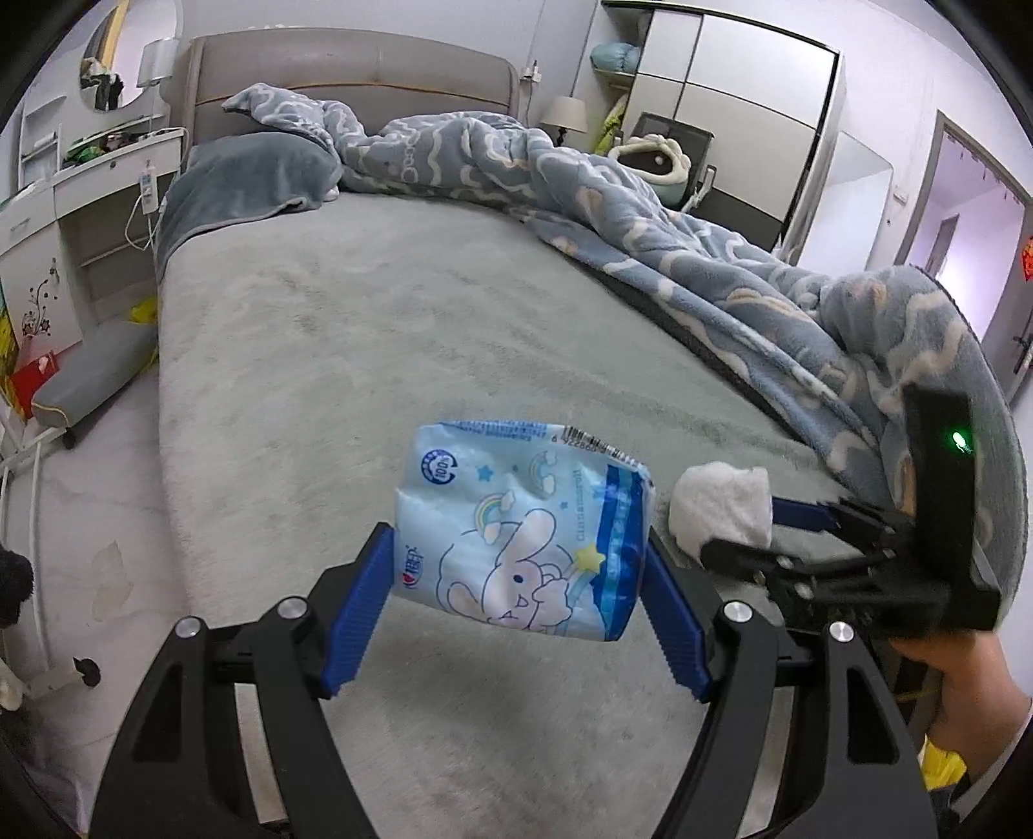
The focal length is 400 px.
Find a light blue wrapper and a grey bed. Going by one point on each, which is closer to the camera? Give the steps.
Light blue wrapper: at (523, 530), depth ≈ 11.1 cm
Grey bed: at (388, 310), depth ≈ 34.8 cm
Comparison: 11.1 < 34.8
Closer: light blue wrapper
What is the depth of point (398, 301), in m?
0.365
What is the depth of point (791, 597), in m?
0.113
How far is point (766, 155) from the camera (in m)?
1.303
